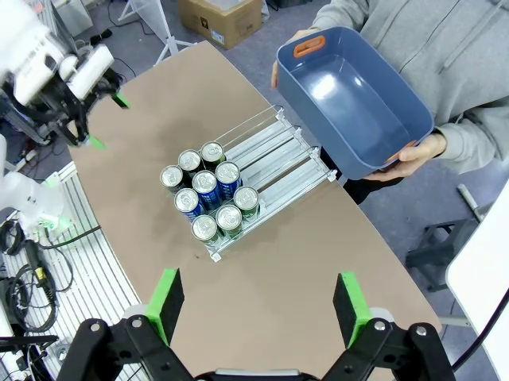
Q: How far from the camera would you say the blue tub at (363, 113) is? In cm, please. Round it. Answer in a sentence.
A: Relative to the camera, the blue tub at (363, 113) sits at a depth of 54cm.
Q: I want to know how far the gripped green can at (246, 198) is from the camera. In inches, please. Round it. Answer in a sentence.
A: From the lens, the gripped green can at (246, 198) is about 23in away.
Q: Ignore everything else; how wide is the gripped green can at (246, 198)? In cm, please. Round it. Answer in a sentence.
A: The gripped green can at (246, 198) measures 5cm across.
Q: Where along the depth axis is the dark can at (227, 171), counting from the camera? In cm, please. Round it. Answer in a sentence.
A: The depth of the dark can at (227, 171) is 60cm.
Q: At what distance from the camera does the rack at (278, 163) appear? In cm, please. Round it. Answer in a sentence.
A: The camera is separated from the rack at (278, 163) by 75cm.
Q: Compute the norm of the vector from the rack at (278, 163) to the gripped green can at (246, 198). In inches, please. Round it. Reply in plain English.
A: Straight-line distance, the rack at (278, 163) to the gripped green can at (246, 198): 8in.
